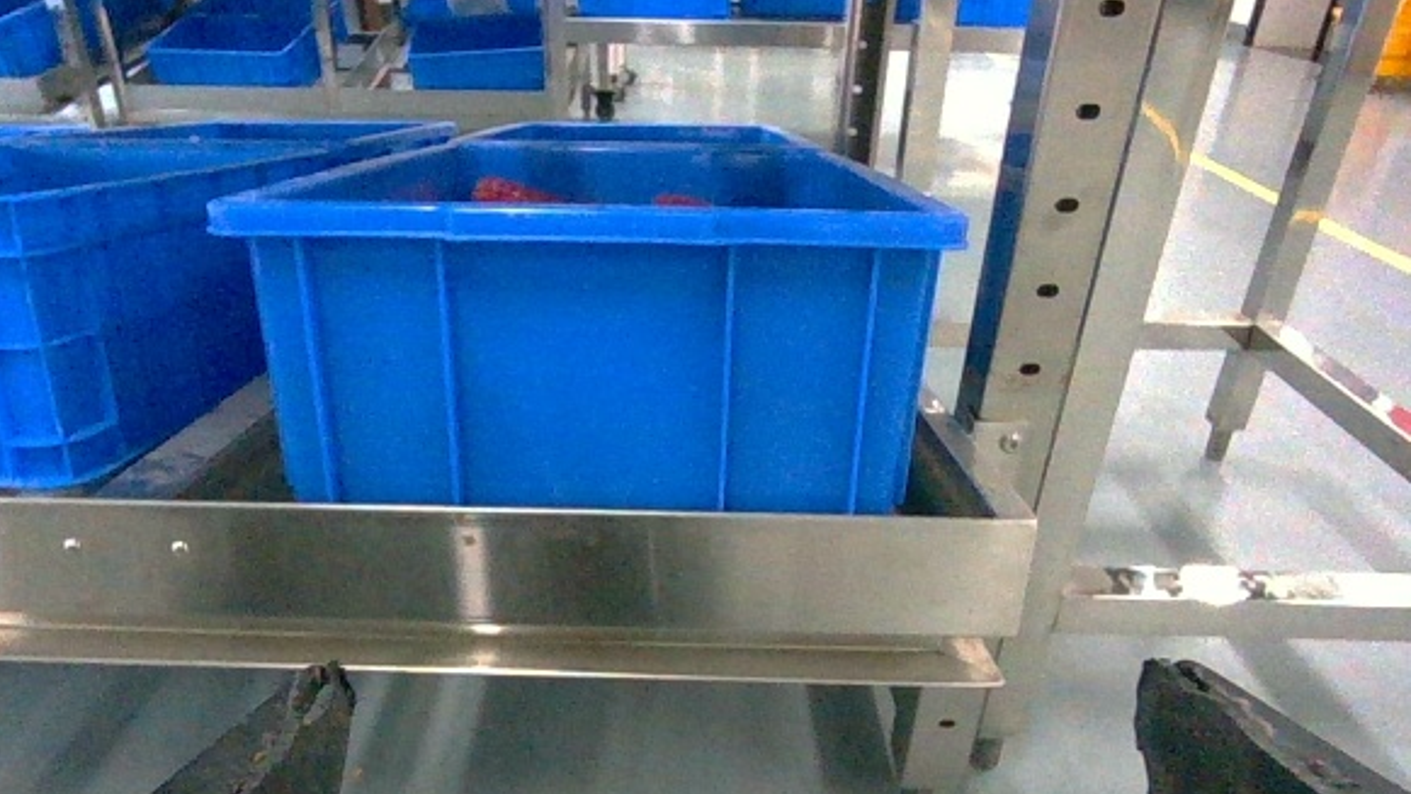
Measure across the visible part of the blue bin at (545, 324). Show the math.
True span ≈ 32.0 cm
Endpoints: (263, 319), (926, 332)
Apparent span = sqrt((926 - 263)^2 + (332 - 319)^2) = 663 px
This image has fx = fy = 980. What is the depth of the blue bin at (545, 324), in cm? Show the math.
Depth = focal length * true span / apparent span = 980 * 32.0 / 663 = 47.3 cm
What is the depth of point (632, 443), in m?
0.49
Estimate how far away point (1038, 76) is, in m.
0.52
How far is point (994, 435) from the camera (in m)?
0.62
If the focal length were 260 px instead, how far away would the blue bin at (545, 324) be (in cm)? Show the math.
Depth = focal length * true span / apparent span = 260 * 32.0 / 663 = 12.5 cm
